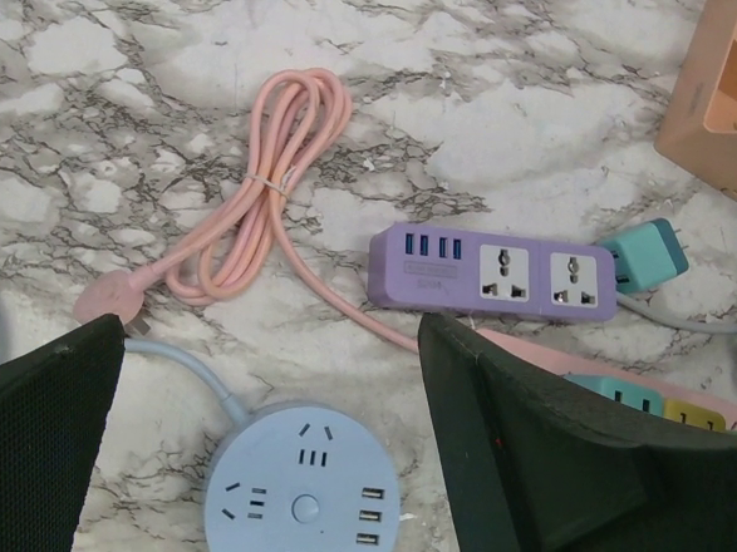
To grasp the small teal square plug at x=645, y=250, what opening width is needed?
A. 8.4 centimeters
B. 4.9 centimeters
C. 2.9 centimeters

B

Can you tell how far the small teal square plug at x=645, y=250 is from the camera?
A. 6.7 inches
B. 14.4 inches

B

